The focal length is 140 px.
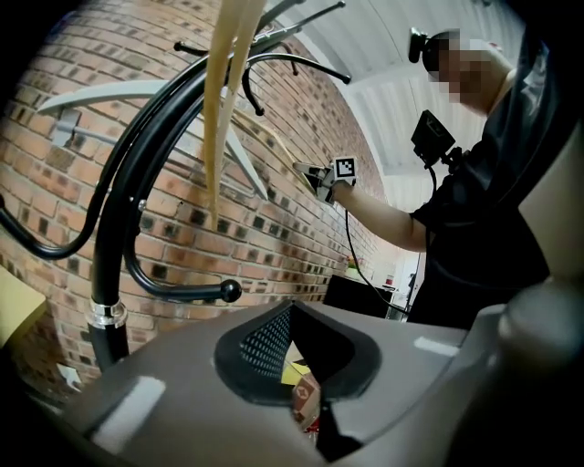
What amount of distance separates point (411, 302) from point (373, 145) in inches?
88.39

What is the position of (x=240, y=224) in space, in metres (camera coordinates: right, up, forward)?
(-0.170, 0.028, 0.447)

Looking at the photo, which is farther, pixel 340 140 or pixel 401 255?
pixel 401 255

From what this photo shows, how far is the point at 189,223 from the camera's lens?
337 millimetres

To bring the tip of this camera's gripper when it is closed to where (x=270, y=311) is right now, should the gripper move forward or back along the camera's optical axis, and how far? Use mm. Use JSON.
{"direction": "back", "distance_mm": 22}

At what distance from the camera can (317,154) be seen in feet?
2.226

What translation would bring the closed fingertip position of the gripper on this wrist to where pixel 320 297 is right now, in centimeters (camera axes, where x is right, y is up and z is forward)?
(19.3, -38.2, 75.2)

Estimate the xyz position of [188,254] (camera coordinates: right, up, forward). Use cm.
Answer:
(-29.7, -6.3, 34.3)

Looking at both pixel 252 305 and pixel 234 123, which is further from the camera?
pixel 252 305

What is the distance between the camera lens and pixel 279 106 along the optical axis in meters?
0.477

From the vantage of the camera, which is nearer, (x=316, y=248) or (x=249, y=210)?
(x=249, y=210)

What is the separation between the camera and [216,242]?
15.69 inches

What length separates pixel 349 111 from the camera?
935mm

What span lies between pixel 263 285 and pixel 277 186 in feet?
1.331

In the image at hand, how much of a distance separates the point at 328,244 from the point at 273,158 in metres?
0.594

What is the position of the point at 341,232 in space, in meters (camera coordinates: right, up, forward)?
(0.366, 0.008, 0.953)

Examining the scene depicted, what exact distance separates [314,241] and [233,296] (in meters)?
0.648

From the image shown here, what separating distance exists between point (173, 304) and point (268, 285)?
0.357 metres

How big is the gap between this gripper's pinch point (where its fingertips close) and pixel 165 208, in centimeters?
40.4

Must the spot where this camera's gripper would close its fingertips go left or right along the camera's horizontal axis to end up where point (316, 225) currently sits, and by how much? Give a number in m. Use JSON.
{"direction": "right", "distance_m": 0.129}

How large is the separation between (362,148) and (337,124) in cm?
52.4

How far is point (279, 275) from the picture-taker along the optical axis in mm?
594

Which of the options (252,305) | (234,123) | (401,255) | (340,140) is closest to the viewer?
(234,123)

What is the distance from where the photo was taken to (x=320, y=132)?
68.2 centimetres

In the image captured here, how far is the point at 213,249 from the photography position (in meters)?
0.395

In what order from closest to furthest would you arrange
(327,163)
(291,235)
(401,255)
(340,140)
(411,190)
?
1. (291,235)
2. (327,163)
3. (340,140)
4. (411,190)
5. (401,255)

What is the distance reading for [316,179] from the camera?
1.341 ft
